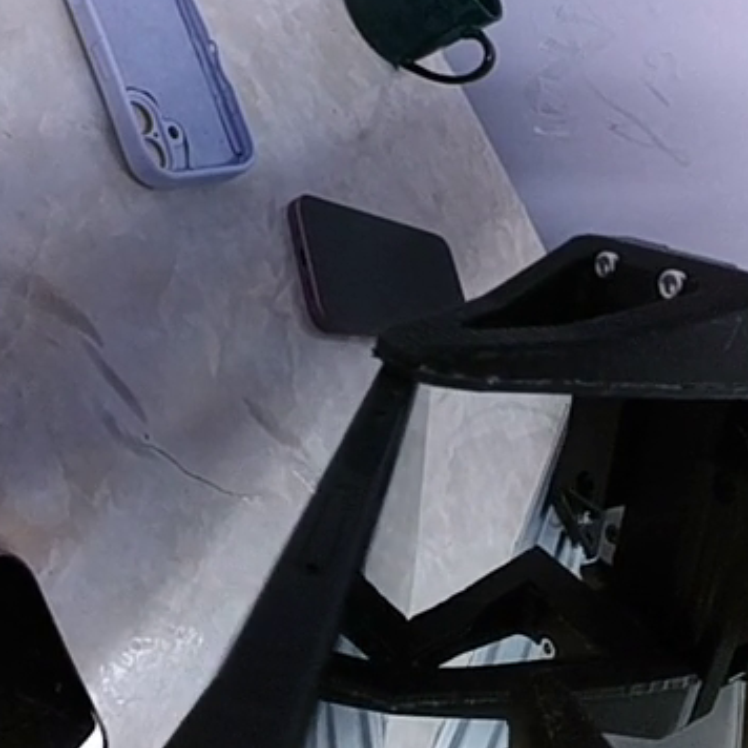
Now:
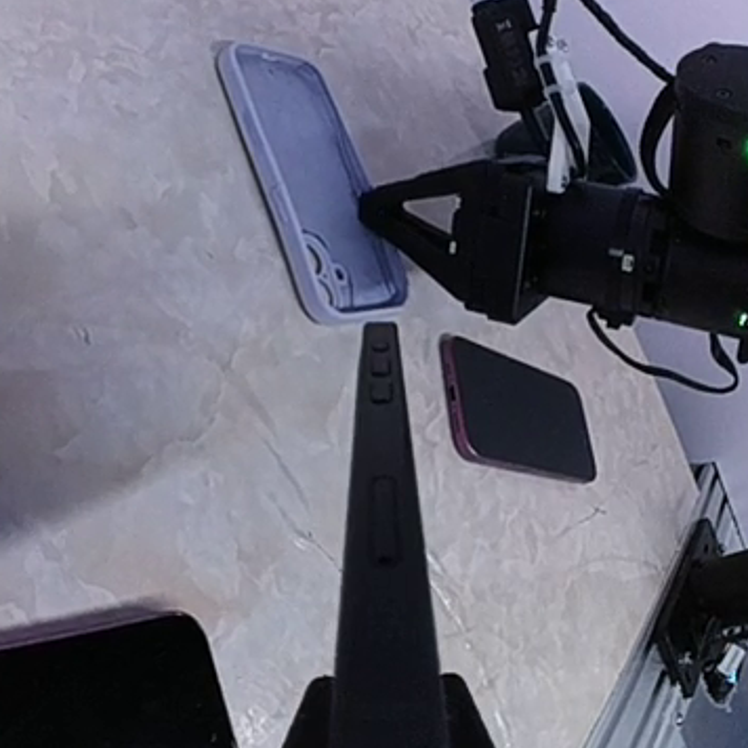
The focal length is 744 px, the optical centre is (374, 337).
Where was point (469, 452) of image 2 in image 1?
[326, 322]
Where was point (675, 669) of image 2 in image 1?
[575, 530]
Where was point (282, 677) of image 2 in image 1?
[132, 603]
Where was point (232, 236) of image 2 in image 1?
[34, 110]
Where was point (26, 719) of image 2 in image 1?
out of view
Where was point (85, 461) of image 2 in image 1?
out of view
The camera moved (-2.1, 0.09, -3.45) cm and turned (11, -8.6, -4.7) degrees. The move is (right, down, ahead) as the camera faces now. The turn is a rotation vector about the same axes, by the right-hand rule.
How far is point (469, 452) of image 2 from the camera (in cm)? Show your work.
Same point in image 1: (326, 322)
Lens distortion: small
Without the rotation = (326, 322) rotated by (-11, 8.6, 4.7) degrees = (434, 467)
Parallax in x = 434 - 469 = -35 px
Pixels from centre = 434 - 374 = 60 px
Depth = (focal length * move right - pixels from centre * move ahead) / parallax = (744 * (-2.1) - 60 * (-3.45)) / (-35) = (-1562.4 - (-207)) / (-35) = -1355.4 / (-35) = 38.7 cm
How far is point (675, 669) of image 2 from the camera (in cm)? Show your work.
Same point in image 1: (575, 530)
Lens distortion: too large to triangulate
Estimated depth: about 47.6 cm
